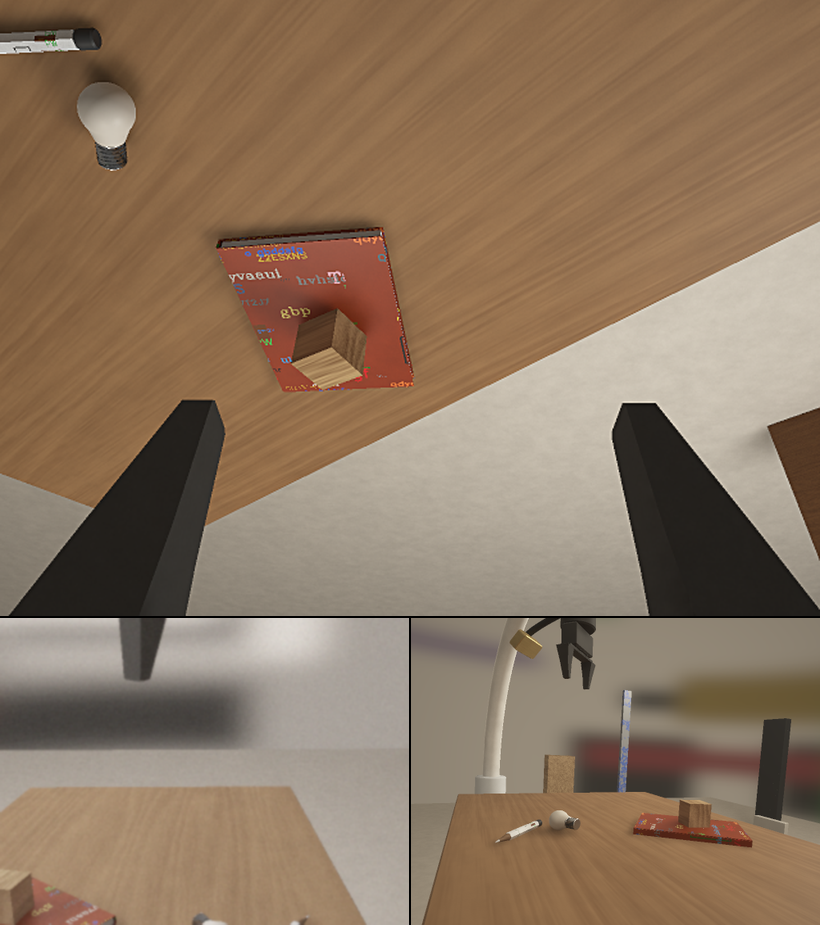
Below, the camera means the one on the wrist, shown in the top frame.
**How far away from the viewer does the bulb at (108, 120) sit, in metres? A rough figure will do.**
~0.35 m

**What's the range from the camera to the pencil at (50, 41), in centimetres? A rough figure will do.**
~34 cm

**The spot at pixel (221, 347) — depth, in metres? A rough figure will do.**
~0.54 m

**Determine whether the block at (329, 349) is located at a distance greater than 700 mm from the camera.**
no

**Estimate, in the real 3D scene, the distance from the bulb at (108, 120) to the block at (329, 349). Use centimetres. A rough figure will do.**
~20 cm

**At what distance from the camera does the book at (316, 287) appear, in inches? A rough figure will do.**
~19 in

